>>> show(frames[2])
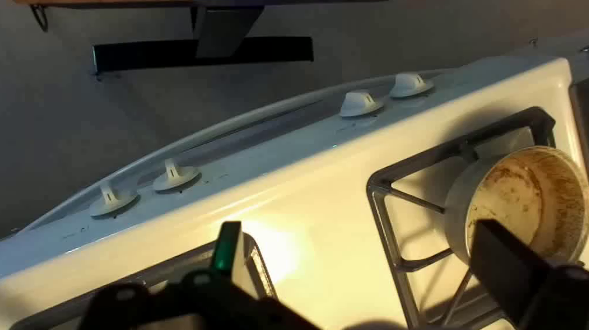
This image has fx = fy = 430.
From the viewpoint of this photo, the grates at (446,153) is 51.1 centimetres away.
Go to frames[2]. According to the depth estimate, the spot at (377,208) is 49.6 centimetres from the camera.
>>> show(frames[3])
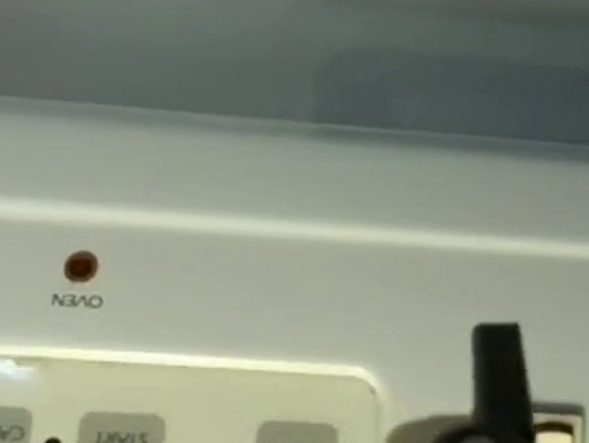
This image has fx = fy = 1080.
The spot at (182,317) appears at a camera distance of 25.9 centimetres.
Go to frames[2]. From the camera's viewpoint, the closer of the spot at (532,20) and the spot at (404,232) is the spot at (404,232).
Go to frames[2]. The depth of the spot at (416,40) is 133.2 centimetres.
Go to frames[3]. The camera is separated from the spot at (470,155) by 27.5 centimetres.
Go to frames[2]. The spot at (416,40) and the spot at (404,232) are 96.5 centimetres apart.
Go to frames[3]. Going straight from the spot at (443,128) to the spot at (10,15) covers 15.4 centimetres.
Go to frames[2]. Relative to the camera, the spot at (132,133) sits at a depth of 113.2 centimetres.
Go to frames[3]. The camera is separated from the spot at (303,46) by 38.4 centimetres.
